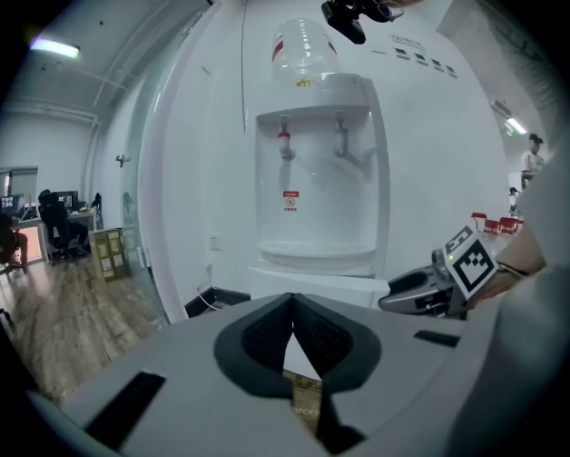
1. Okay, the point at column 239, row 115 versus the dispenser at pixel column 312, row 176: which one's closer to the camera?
the dispenser at pixel column 312, row 176
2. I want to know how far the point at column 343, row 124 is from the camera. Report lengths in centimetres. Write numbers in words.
twenty-three centimetres
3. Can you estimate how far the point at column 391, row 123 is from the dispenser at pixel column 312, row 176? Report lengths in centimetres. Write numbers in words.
fifty-three centimetres
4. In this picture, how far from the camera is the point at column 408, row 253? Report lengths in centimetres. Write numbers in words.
forty-six centimetres
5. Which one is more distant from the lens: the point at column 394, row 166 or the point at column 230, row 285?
the point at column 230, row 285
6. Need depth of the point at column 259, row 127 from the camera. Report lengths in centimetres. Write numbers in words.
twenty-six centimetres
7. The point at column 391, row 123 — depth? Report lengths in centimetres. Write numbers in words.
forty centimetres
